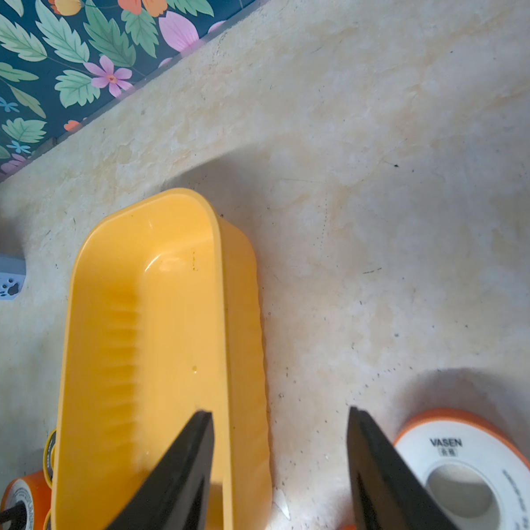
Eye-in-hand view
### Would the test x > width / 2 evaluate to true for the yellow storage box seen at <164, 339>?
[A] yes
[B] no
[B]

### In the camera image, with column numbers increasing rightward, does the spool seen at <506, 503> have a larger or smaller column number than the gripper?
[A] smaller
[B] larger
[B]

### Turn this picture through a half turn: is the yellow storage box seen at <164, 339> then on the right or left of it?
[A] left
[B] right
[B]

